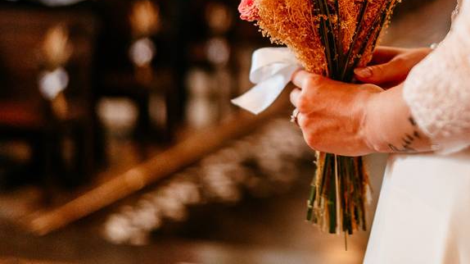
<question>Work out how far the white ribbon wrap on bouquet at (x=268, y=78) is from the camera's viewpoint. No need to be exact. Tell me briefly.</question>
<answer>Looks like 159 centimeters.</answer>
